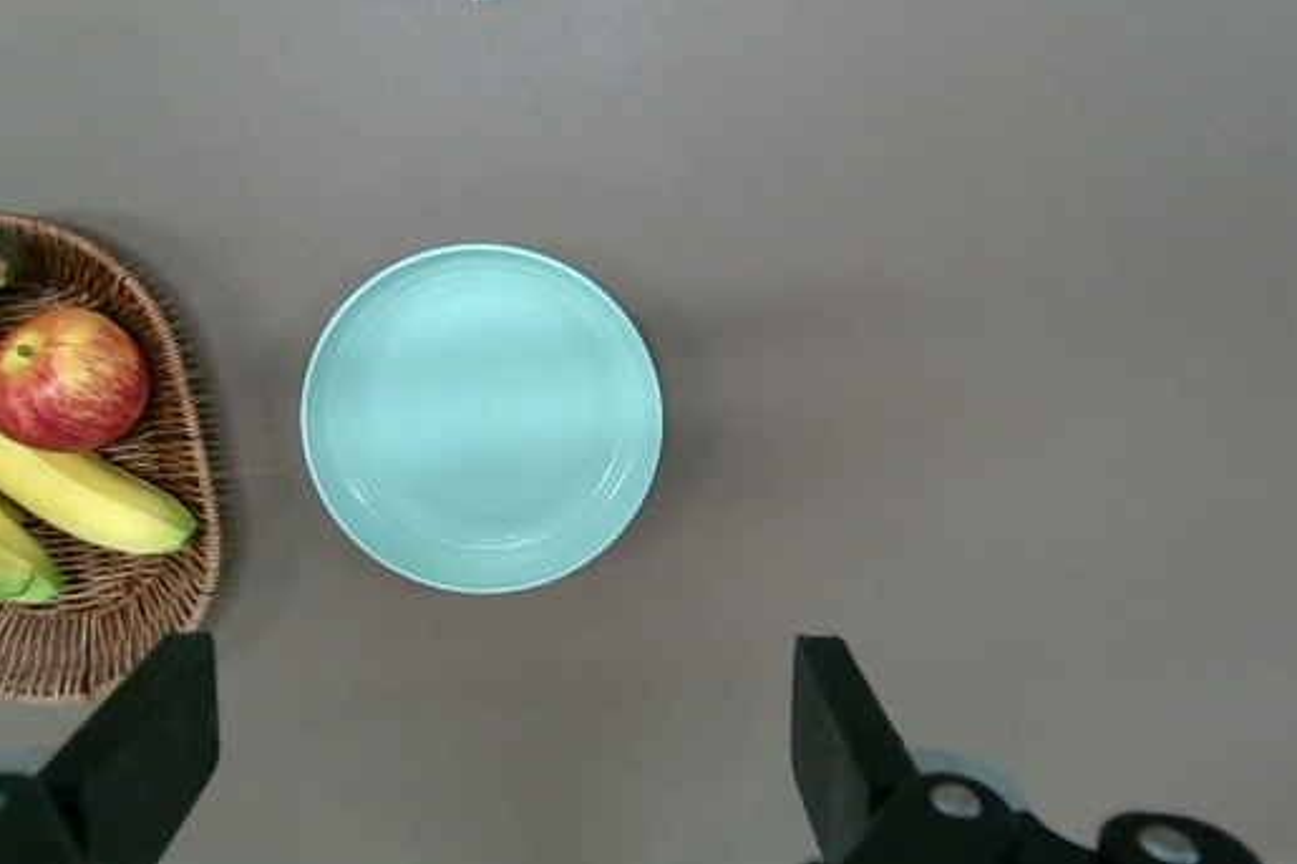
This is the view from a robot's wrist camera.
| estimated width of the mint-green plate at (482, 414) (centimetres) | 20 |
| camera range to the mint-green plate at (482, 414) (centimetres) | 55 |
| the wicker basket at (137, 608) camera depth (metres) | 0.56 |
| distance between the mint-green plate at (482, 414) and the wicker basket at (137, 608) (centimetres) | 23 |
